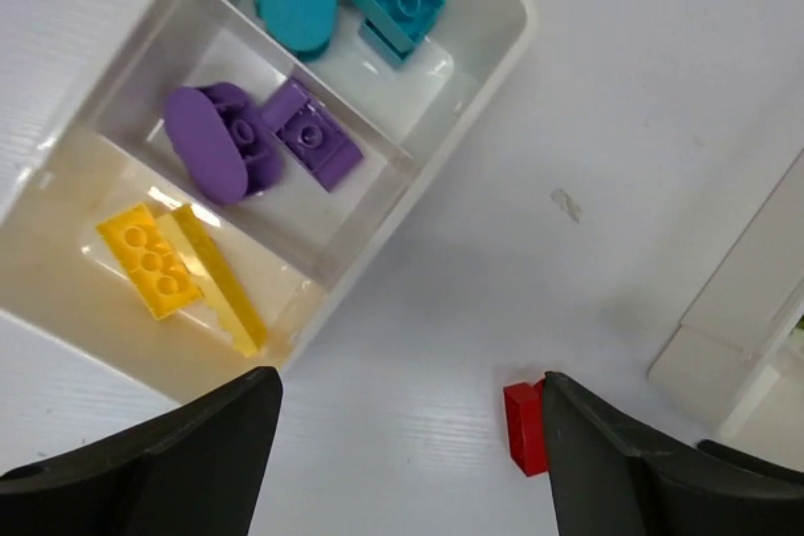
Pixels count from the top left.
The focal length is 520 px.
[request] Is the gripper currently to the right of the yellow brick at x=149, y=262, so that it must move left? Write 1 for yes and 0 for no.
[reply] 1
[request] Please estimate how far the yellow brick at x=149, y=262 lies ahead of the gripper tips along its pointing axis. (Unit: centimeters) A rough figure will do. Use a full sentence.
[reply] The gripper's remaining advance to be level with the yellow brick at x=149, y=262 is 14 centimeters.
